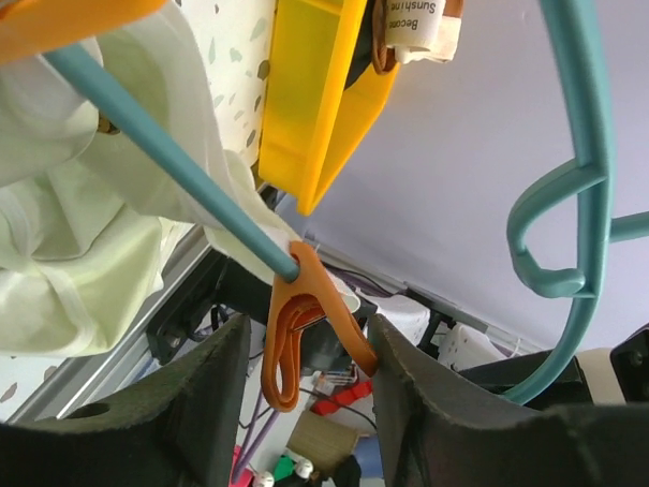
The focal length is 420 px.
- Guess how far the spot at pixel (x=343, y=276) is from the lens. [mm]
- The depth is 726mm.
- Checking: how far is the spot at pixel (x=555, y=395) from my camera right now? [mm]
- The depth is 247mm.
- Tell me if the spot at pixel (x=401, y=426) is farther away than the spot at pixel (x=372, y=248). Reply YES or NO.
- NO
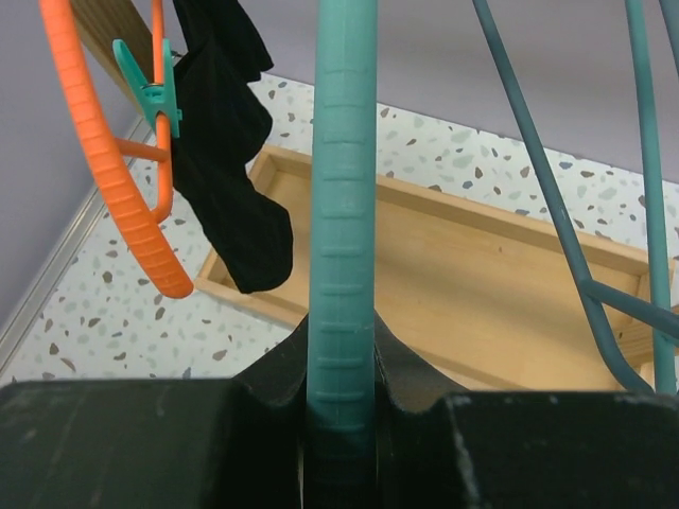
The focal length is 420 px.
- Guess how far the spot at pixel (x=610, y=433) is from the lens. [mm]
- The depth is 32mm.
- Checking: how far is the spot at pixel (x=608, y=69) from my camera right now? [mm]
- The depth is 475mm.
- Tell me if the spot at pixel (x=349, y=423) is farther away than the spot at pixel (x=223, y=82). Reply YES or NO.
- NO
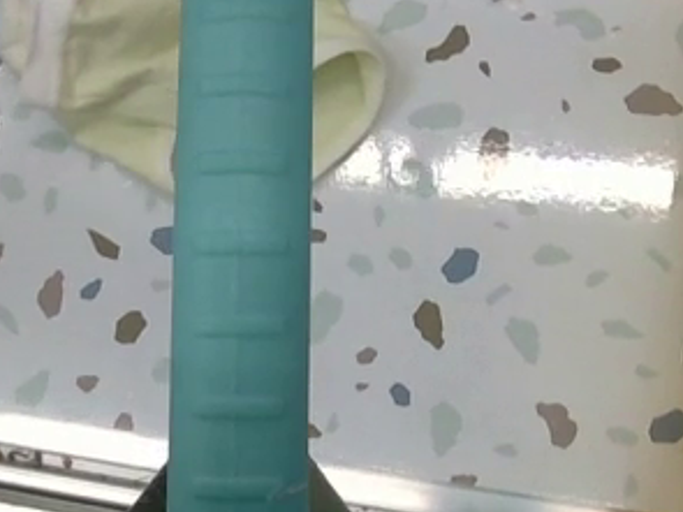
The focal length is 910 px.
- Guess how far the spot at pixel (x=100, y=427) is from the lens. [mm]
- The depth is 385mm.
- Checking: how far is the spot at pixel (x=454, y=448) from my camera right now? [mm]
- The depth is 365mm.
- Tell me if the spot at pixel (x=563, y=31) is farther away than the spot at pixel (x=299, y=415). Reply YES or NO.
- YES
